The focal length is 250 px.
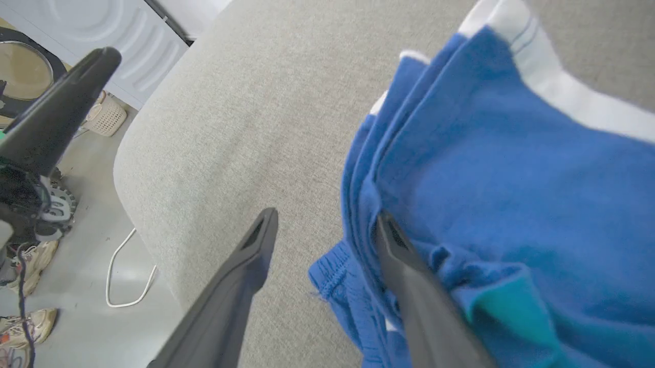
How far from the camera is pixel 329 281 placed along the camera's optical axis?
14.0cm

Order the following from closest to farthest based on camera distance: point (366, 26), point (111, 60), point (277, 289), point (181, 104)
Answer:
1. point (277, 289)
2. point (111, 60)
3. point (366, 26)
4. point (181, 104)

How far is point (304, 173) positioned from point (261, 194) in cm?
4.0

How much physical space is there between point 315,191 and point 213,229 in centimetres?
10.1

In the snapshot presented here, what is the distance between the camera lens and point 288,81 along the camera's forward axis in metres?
0.23

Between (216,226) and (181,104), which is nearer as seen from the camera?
(216,226)

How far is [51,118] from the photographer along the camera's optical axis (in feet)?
0.56

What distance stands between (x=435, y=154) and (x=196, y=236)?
200mm

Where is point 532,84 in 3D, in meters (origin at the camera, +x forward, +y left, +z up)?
(0.137, -0.116, 0.055)

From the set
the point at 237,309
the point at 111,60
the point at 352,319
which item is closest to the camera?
the point at 237,309

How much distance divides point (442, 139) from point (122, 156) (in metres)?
0.41

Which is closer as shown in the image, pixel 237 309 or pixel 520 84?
pixel 237 309

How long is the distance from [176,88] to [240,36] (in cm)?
11.2

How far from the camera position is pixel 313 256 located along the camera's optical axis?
15.6 cm

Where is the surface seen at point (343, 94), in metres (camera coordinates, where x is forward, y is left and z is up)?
(0.196, -0.013, 0.069)

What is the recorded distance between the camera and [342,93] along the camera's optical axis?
7.74 inches

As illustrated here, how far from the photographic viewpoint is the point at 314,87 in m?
0.21

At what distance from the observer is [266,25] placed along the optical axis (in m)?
0.31

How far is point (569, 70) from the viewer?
137mm

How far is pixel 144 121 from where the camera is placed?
0.35 meters

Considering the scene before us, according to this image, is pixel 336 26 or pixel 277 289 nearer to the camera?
pixel 277 289

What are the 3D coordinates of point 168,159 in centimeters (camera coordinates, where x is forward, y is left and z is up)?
(28.0, 17.6, 2.6)
